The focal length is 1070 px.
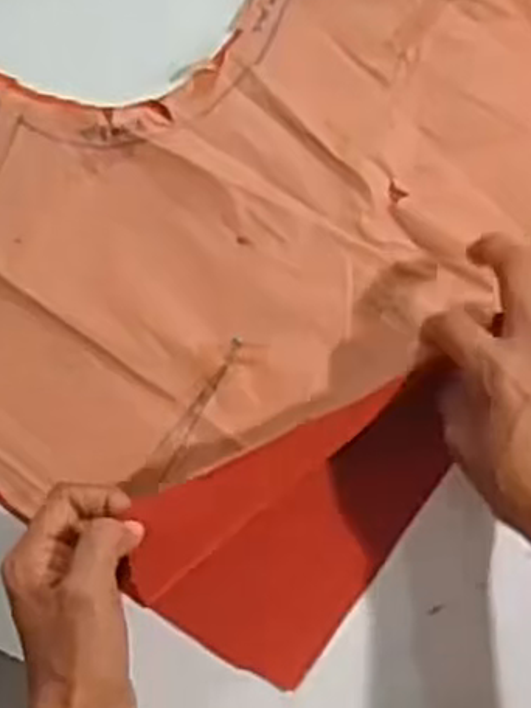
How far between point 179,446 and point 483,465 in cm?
16.7

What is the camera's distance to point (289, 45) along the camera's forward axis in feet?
1.947

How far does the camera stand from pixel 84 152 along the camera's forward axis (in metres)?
0.592

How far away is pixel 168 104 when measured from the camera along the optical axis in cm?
59.3

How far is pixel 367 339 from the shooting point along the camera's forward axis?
574 mm

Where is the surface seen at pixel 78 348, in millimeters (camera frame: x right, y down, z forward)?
(-101, -2, 584)

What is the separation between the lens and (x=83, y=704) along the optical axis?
1.442 ft

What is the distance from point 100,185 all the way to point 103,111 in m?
0.039

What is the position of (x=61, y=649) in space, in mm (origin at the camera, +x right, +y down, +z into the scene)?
(-88, 126, 446)

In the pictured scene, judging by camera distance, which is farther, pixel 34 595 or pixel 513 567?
pixel 513 567

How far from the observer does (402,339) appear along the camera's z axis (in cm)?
56.9

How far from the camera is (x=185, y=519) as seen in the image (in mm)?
531

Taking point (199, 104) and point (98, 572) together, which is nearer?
point (98, 572)

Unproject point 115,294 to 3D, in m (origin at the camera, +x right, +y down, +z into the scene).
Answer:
(-0.080, -0.031, 0.585)

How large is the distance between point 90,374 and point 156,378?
0.036m

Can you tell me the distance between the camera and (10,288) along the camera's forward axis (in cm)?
58.6

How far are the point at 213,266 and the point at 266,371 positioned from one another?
0.205 feet

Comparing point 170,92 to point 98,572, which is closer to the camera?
point 98,572

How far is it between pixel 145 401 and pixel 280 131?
0.159 m

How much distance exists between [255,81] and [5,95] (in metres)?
0.134

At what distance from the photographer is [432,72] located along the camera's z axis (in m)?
0.591
